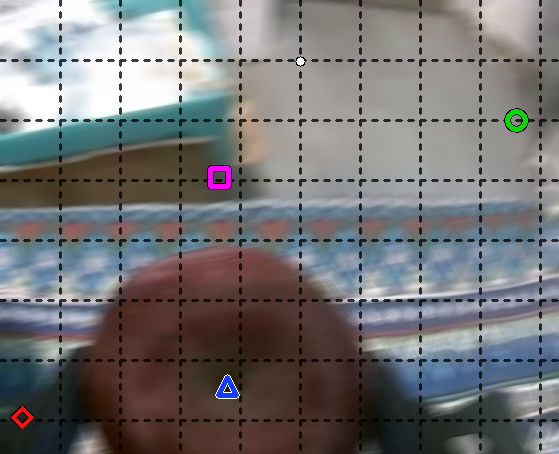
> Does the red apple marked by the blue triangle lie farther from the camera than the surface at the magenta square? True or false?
False
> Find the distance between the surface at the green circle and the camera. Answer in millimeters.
The camera is 1130 millimeters from the surface at the green circle.
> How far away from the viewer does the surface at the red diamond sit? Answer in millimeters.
It's roughly 73 millimeters from the lens.
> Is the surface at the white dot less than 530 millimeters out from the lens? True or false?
False
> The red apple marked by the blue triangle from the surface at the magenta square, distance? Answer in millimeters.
466 millimeters
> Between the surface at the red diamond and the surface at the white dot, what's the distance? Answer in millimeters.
Approximately 1200 millimeters.
